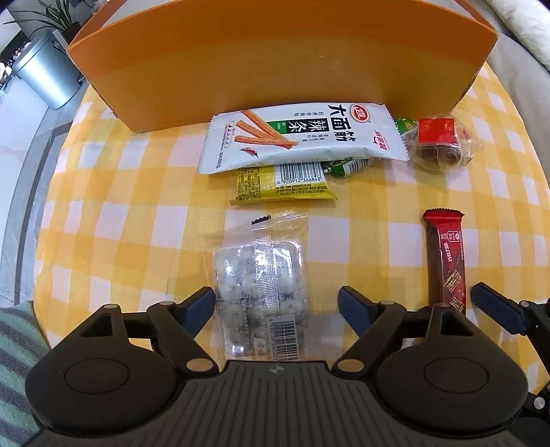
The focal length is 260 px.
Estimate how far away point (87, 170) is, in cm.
19.1
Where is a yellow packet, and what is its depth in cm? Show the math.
Location: (293, 180)
Endpoints: (236, 185), (325, 180)
Size in the image = √((325 - 236)² + (185 - 180)²) = 89 px
Real size ≈ 5.8 cm
Depth = focal length · real size / size in the image = 260 · 5.8 / 89 = 16.9 cm
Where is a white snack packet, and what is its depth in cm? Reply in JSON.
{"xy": [314, 131], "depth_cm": 15.8}
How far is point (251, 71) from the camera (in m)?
0.144
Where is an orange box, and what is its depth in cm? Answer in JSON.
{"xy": [178, 62], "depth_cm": 13.0}
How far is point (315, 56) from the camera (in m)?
0.132
